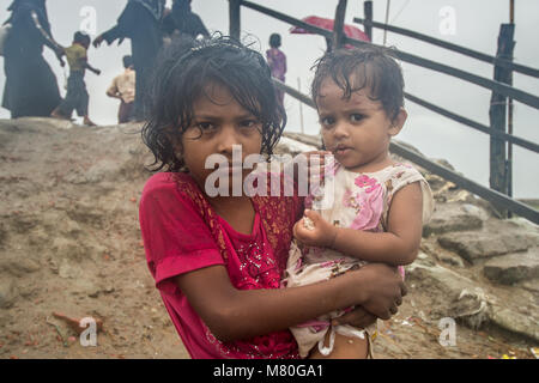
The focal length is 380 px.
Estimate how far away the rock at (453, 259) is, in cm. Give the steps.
Edges: (438, 256), (464, 262)
Actual size ~ 30.3 cm
Size in pixels = sqrt((464 - 438)**2 + (262 - 256)**2) = 27 px
Distance = focal length * actual size / size in pixels = 380 * 30.3 / 27 = 426.4 cm
